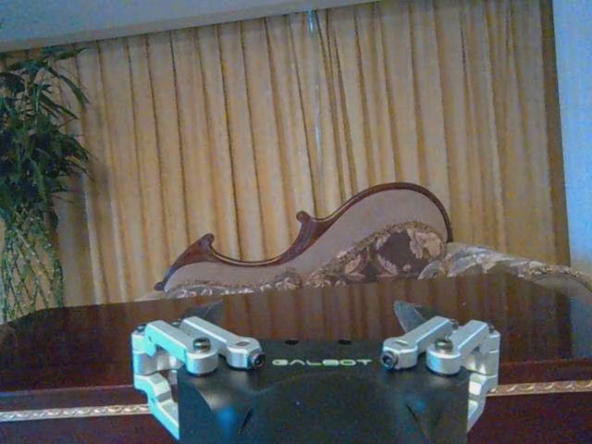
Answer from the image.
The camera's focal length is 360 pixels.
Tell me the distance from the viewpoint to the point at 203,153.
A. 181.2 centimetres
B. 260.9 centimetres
B.
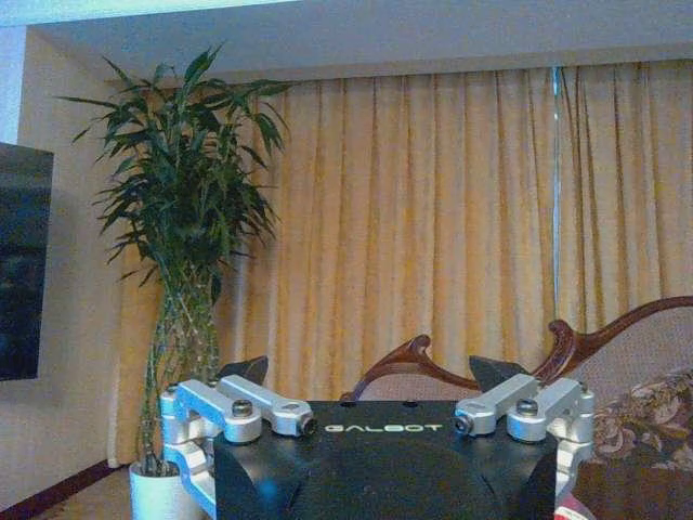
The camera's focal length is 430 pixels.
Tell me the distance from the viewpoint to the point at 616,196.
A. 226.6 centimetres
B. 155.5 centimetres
A.
